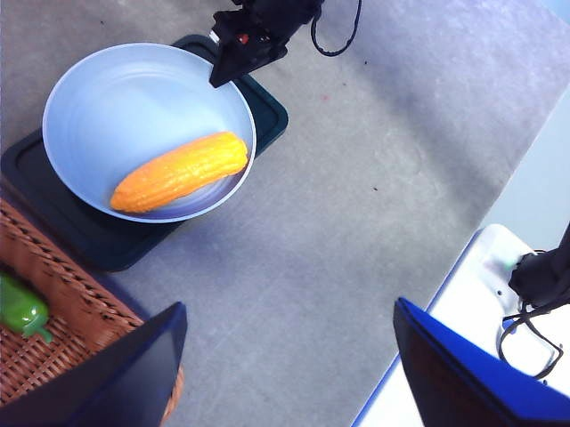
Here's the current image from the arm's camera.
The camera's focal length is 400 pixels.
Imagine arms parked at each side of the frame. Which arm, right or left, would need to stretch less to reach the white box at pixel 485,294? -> Right.
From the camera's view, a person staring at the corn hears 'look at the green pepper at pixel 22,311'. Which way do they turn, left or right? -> Left.
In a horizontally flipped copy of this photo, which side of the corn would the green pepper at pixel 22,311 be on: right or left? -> Right.
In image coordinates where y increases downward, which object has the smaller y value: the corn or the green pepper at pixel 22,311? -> The corn.
